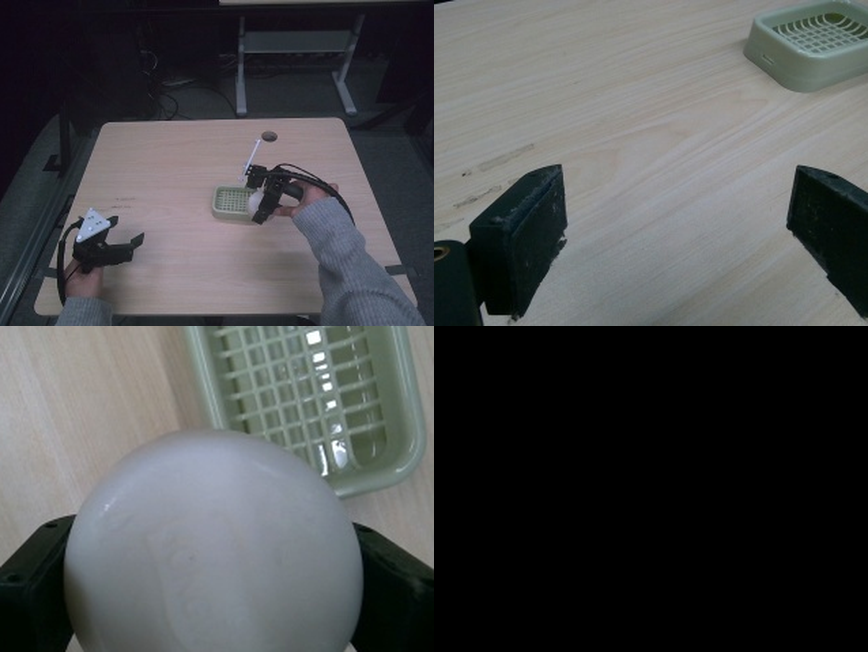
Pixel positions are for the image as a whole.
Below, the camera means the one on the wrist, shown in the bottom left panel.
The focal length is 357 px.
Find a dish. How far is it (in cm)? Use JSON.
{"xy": [311, 389], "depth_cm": 16.1}
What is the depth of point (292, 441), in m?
0.164
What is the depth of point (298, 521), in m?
0.068
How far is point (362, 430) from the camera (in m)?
0.161
